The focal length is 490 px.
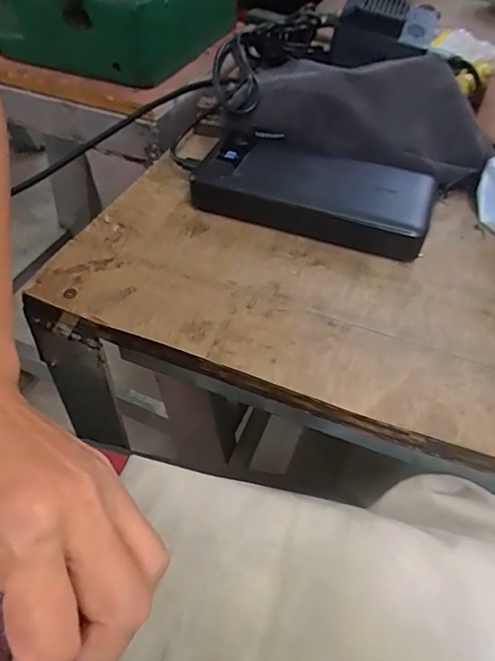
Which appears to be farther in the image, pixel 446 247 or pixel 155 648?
pixel 446 247

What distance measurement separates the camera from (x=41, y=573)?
149 mm

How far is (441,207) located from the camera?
0.346 metres

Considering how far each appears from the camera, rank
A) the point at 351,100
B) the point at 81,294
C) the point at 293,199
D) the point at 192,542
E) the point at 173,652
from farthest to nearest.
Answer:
the point at 351,100, the point at 293,199, the point at 81,294, the point at 192,542, the point at 173,652

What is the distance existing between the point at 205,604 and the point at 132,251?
199mm

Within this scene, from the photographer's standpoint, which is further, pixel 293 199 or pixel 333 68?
pixel 333 68

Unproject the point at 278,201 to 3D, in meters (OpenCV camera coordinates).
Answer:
(0.019, -0.082, 0.311)

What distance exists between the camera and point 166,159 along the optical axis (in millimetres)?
368

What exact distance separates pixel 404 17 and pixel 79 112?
359mm

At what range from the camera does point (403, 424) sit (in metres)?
0.231

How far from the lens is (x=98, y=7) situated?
1.633 feet

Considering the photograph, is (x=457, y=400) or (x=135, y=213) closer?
(x=457, y=400)

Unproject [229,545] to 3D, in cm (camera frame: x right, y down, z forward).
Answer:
(-0.8, 9.6, 21.9)

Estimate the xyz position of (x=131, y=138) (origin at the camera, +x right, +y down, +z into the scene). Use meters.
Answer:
(-0.129, -0.213, 0.548)

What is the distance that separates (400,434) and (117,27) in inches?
19.03

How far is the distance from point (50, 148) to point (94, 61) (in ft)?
0.441

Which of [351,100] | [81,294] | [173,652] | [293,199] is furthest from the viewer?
[351,100]

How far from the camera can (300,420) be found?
0.297 m

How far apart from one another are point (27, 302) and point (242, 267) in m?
0.127

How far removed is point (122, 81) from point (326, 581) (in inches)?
20.65

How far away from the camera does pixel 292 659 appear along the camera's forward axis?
189 mm

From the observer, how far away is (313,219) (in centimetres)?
30.9

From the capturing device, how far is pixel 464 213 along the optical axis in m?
0.344
